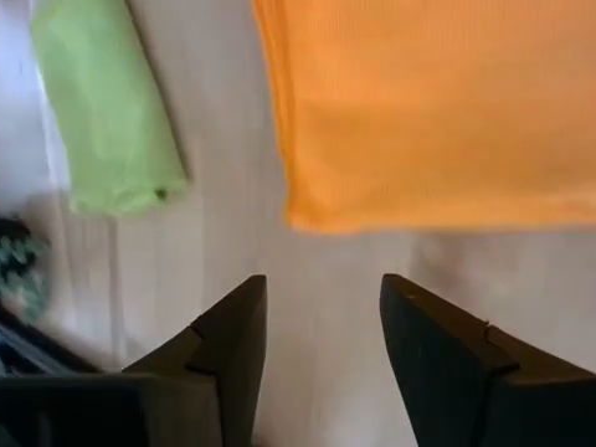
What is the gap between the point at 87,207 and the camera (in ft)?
0.98

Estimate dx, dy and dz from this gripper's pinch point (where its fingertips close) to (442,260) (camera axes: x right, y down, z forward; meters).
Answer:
(0.065, -0.002, 0.090)

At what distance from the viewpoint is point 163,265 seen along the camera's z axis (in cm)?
30.7

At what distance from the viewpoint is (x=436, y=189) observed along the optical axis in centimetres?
18.9

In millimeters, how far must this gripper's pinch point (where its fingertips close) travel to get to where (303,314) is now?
146

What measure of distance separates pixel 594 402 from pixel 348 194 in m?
0.17

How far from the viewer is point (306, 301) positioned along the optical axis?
24.7cm

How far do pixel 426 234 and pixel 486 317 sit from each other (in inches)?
1.92

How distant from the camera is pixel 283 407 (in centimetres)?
27.8

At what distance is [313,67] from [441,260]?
11.6 cm

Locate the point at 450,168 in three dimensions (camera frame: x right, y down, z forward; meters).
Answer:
(0.068, -0.025, 0.184)

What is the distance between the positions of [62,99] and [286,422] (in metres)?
0.29

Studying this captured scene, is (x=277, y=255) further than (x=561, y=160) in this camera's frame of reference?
Yes

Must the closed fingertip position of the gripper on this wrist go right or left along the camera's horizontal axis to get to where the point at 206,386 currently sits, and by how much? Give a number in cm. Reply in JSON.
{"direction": "left", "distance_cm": 1.8}

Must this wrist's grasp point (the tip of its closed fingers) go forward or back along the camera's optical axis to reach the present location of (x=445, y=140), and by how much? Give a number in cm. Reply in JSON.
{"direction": "forward", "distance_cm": 7.3}

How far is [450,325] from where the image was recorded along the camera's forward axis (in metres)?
0.07

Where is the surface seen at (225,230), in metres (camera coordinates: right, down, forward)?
(-0.049, 0.005, 0.267)

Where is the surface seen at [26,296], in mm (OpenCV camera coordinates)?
(-277, 74, 397)

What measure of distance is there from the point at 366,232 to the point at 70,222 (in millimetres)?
285

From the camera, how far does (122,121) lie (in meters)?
0.26

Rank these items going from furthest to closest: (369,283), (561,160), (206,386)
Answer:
(369,283)
(561,160)
(206,386)

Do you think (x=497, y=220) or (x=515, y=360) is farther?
(x=497, y=220)

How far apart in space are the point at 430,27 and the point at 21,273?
40.9 cm

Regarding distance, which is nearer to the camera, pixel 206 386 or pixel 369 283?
pixel 206 386

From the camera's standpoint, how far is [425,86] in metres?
0.18

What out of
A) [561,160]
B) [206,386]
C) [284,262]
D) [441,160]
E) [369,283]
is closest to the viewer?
[206,386]

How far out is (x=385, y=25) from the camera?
185mm
